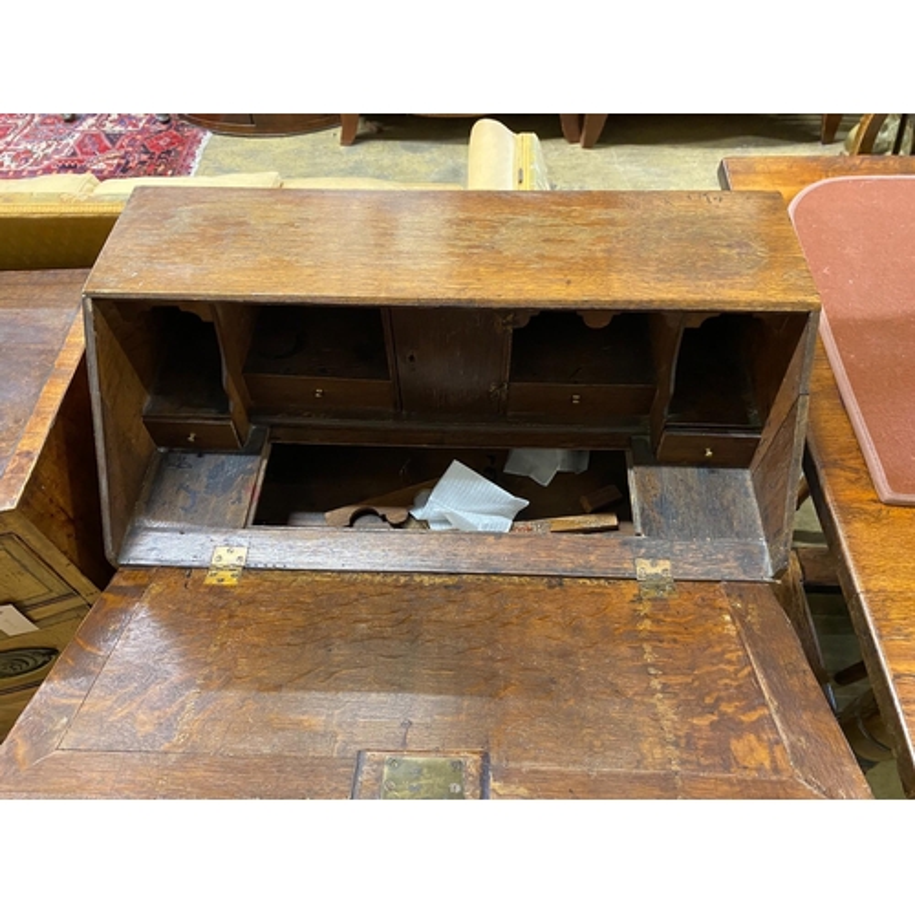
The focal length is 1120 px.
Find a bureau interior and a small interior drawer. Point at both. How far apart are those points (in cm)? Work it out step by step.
Bureau interior: at (434, 409), depth: about 154.0 cm
Small interior drawer: at (319, 394), depth: about 151.9 cm
Offset across the image: about 15.7 cm
Depth offset = 154.0 - 151.9 = 2.1 cm
Total distance = sqrt(offset across the image^2 + depth offset^2) = sqrt(15.7^2 + 2.1^2) = 15.8 cm
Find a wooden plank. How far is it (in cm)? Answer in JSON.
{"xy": [456, 247], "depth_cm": 133.4}
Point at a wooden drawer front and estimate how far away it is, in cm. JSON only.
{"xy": [579, 401], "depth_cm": 150.8}
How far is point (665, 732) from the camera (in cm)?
122.1
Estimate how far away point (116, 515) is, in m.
1.366
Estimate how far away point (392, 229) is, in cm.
136.1
